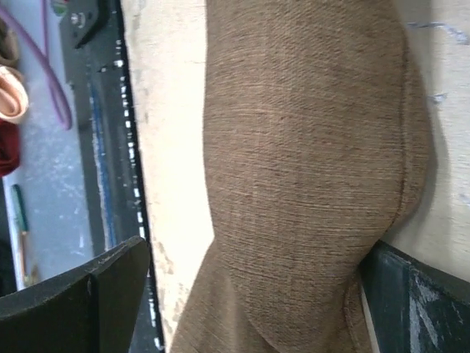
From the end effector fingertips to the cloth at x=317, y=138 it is 5 cm.
